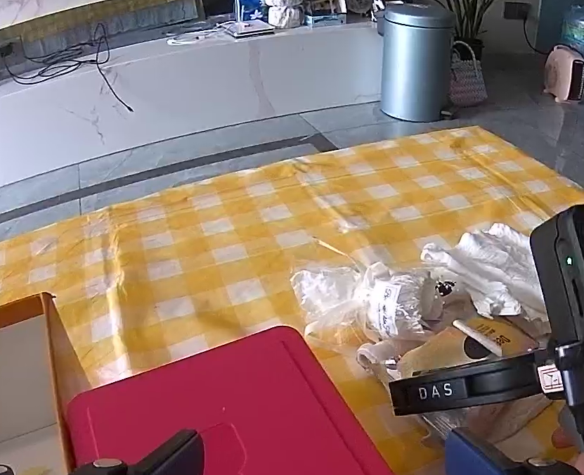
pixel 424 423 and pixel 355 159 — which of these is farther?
pixel 355 159

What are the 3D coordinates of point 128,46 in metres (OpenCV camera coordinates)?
(-0.556, -0.663, 1.661)

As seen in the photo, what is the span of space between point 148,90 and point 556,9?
1993 mm

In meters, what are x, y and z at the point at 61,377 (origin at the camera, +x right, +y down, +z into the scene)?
(-0.115, 0.065, 0.235)

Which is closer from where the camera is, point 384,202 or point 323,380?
point 323,380

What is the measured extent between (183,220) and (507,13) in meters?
2.265

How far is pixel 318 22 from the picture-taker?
1756mm

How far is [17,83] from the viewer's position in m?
1.486

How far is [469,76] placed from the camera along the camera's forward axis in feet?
6.032

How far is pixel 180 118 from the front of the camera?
1.677 meters

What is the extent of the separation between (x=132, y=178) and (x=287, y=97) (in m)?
0.613

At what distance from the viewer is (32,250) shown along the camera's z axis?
0.517 m

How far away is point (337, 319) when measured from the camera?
0.366 metres

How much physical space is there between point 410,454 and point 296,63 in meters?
1.603

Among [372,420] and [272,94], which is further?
[272,94]

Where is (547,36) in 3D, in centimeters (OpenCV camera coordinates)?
(125.6, -105.9, 230.5)

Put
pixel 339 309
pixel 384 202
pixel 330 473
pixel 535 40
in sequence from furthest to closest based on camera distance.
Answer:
pixel 535 40 → pixel 384 202 → pixel 339 309 → pixel 330 473

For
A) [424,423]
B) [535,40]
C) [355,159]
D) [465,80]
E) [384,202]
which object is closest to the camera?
[424,423]

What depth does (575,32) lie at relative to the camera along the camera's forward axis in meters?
2.166

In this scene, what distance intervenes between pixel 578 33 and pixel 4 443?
2.697 meters

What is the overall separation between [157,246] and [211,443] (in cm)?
33.2

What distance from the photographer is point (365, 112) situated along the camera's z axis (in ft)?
5.988

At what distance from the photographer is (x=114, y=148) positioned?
1642mm
